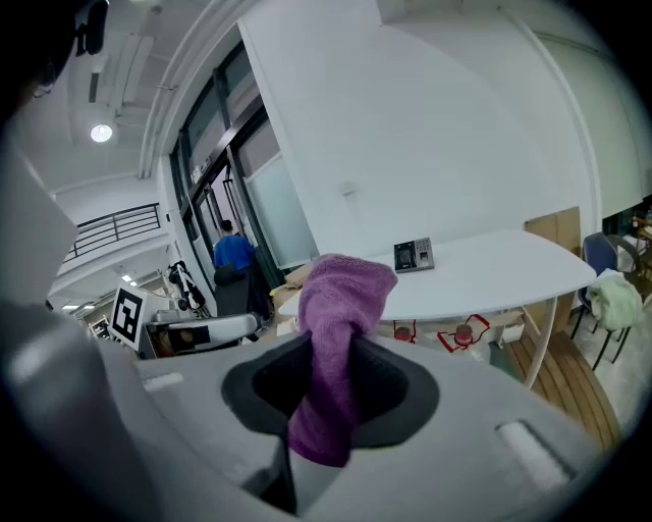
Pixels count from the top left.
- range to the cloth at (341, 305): 10.3 cm
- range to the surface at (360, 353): 8.5 cm
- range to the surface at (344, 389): 8.8 cm
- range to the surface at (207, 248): 261.5 cm
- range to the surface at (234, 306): 111.7 cm
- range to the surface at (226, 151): 168.1 cm
